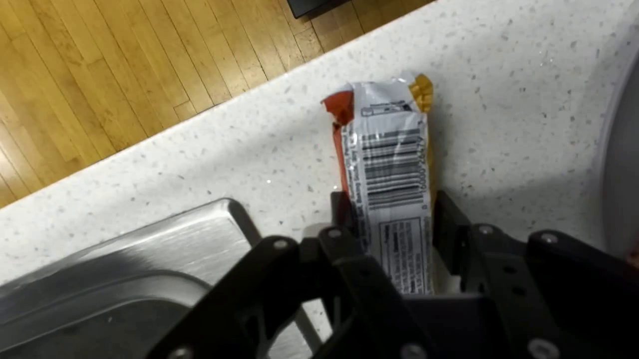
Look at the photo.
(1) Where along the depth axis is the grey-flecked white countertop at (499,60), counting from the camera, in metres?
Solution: Its depth is about 0.158 metres.
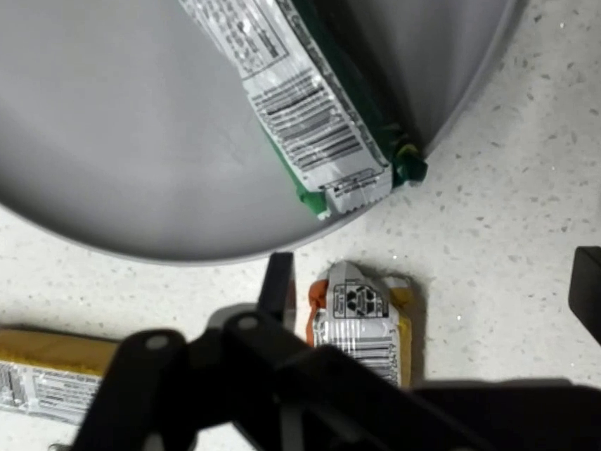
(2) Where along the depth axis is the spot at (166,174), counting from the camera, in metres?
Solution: Its depth is about 0.215 metres.
